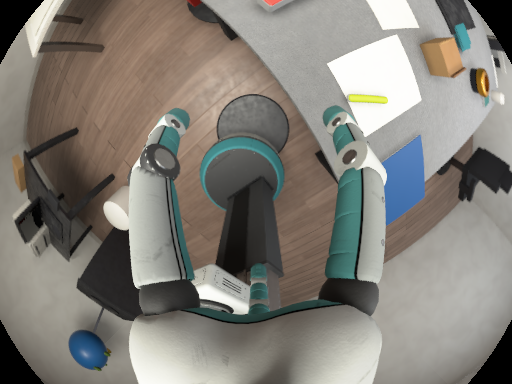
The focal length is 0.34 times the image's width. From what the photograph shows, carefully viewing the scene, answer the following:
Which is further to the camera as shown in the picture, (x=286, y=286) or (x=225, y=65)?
(x=286, y=286)

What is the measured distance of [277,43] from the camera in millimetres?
358

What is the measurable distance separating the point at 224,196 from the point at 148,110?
37.07 inches

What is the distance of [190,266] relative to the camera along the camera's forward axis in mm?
46

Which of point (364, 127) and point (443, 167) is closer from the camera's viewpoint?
point (364, 127)

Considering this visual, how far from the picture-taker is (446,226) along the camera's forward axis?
1.674 meters

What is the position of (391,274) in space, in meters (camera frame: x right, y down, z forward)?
(2.296, 1.398, 2.042)

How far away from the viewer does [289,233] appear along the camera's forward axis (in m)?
1.761

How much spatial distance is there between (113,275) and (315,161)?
7.802 feet

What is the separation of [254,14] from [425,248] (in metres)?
3.621

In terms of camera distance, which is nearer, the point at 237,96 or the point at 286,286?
the point at 237,96

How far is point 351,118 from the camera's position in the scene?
0.077m

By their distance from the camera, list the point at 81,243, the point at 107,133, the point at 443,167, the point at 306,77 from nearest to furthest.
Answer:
the point at 306,77 → the point at 107,133 → the point at 443,167 → the point at 81,243

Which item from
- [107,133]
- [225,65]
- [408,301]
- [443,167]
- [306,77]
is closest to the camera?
[306,77]

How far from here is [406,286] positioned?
5.579 feet

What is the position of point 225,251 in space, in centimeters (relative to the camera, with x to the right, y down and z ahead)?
(-14.3, 27.9, 76.7)

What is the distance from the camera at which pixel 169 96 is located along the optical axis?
1.043 m

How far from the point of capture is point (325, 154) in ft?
1.776

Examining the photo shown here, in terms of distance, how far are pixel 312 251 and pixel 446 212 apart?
282.2cm

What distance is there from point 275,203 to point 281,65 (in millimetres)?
1253

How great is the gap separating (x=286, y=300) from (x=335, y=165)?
11.190 ft

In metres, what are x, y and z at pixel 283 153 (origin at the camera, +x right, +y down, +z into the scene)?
(0.214, -0.299, 1.304)

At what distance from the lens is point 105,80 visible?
0.873 meters
